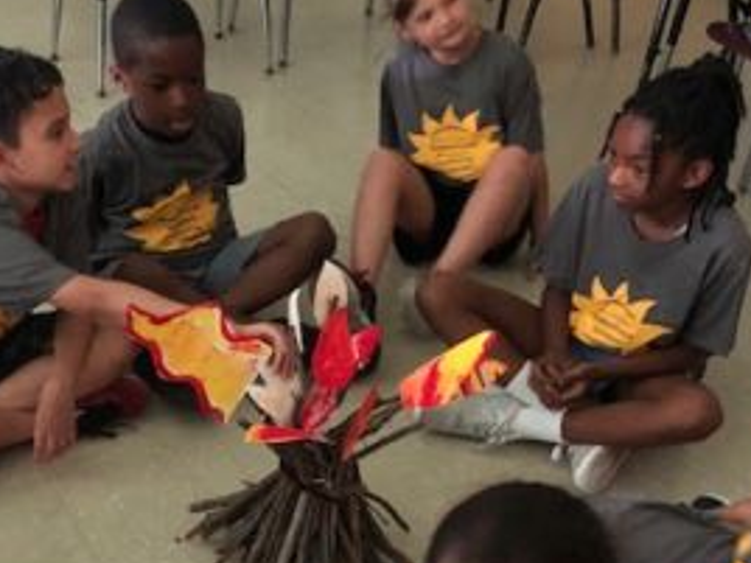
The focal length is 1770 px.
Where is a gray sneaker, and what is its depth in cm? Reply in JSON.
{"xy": [477, 418], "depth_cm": 328.2}
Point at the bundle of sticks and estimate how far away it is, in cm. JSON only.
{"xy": [306, 527], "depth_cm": 282.2}
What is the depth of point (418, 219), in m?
3.715
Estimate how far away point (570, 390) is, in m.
3.184
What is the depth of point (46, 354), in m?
3.202
